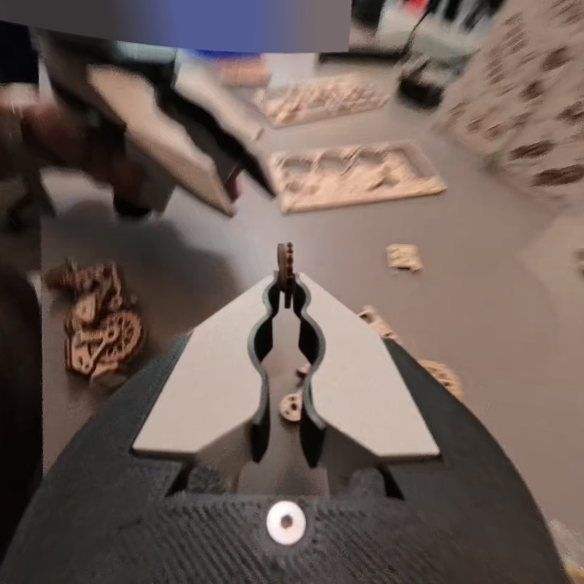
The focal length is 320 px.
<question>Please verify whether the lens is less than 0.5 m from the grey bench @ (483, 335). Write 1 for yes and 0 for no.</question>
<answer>1</answer>
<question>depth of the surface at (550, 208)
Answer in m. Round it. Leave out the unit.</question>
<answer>0.31</answer>
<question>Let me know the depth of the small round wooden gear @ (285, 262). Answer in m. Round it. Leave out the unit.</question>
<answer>0.14</answer>
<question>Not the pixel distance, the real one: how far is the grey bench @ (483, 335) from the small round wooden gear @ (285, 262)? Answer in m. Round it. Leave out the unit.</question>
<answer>0.16</answer>
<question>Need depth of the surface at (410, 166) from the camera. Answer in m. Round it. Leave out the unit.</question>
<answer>0.36</answer>
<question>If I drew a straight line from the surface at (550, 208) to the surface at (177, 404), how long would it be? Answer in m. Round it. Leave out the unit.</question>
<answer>0.38</answer>
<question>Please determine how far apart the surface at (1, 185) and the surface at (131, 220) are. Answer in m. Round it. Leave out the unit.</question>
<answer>1.84</answer>
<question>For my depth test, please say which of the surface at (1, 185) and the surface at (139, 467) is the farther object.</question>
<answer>surface at (1, 185)</answer>
